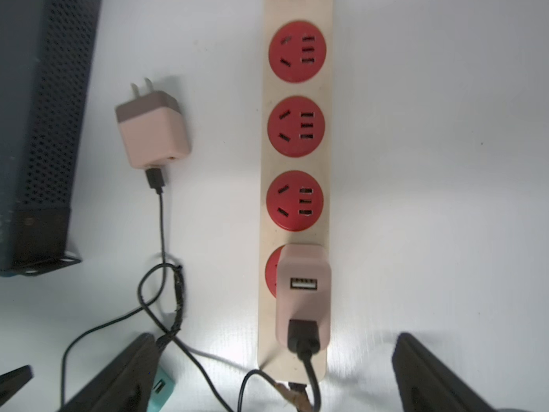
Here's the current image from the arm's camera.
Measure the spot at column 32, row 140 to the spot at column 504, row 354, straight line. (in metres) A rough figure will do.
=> 0.36 metres
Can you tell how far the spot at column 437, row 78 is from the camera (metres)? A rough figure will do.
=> 0.18 metres
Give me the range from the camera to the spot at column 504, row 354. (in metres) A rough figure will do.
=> 0.18 metres
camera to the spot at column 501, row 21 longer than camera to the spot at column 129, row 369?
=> yes
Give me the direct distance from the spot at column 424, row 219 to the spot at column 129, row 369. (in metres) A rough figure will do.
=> 0.19 metres
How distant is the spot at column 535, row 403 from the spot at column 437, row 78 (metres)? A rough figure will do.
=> 0.22 metres
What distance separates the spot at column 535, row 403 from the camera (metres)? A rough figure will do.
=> 0.18 metres
